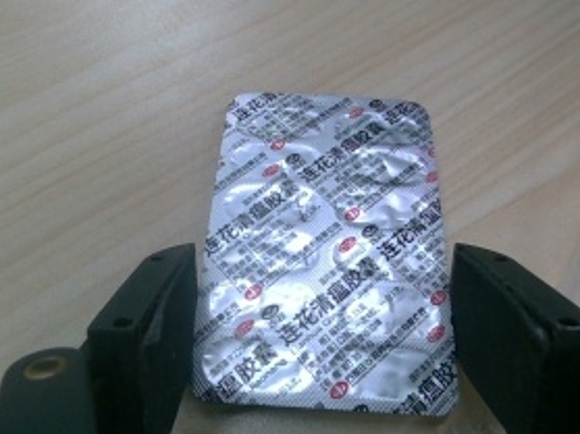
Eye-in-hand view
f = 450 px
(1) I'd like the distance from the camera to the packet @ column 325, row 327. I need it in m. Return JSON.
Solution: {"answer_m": 0.088}
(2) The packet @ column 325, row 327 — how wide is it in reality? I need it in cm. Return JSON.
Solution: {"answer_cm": 4.9}
